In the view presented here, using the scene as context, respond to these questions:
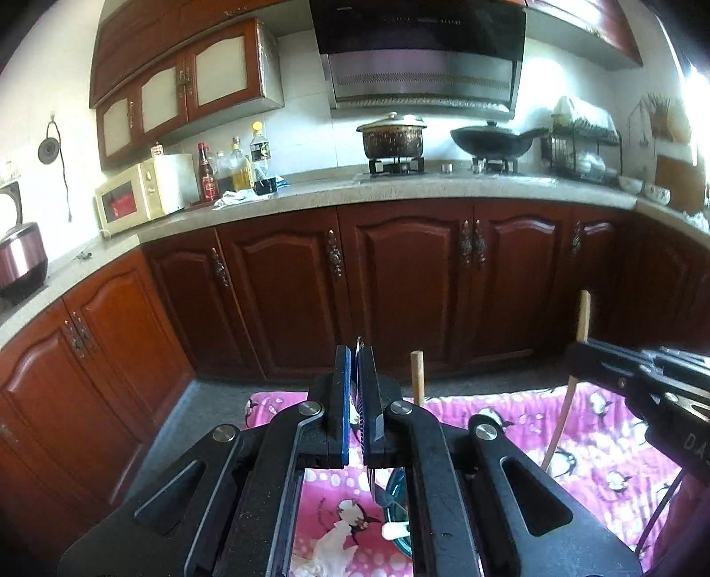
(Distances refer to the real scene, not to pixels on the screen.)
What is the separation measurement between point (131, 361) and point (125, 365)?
3.2cm

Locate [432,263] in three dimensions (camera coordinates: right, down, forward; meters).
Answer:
(0.251, -0.083, 0.813)

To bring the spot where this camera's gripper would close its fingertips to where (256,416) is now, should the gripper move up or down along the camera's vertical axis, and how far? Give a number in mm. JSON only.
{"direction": "down", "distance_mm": 159}

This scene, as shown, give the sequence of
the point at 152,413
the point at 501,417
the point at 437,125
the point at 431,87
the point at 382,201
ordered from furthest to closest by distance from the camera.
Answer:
1. the point at 437,125
2. the point at 431,87
3. the point at 152,413
4. the point at 382,201
5. the point at 501,417

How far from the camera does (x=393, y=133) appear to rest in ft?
2.578

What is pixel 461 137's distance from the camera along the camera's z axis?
85.0 centimetres

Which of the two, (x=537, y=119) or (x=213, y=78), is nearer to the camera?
(x=213, y=78)

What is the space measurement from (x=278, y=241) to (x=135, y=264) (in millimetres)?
611

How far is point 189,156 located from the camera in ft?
3.632

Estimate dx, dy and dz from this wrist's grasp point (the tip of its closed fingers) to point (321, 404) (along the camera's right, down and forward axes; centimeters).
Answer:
(-0.9, 0.1, -5.0)

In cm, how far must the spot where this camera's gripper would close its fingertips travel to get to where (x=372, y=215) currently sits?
67.5

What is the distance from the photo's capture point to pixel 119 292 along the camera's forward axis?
28.56 inches

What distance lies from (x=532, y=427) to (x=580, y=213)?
2.650ft

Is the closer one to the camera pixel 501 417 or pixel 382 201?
pixel 501 417

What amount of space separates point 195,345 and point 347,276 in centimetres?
76.9

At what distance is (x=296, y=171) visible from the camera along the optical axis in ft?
4.009

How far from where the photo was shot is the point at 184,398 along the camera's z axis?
1038 mm

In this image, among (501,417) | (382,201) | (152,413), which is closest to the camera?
(501,417)

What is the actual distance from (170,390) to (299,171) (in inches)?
46.53

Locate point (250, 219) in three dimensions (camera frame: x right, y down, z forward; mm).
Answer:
(-310, -219, 781)

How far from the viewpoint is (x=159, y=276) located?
2.956 ft

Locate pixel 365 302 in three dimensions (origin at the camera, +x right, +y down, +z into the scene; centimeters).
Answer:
(4.8, 3.9, 89.3)

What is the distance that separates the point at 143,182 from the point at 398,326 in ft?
4.084

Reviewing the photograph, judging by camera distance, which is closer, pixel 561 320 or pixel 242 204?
pixel 242 204

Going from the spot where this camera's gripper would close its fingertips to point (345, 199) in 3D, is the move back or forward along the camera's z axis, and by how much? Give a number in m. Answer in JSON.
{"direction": "forward", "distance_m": 0.596}

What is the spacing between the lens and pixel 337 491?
0.274 metres

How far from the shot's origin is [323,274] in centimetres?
85.4
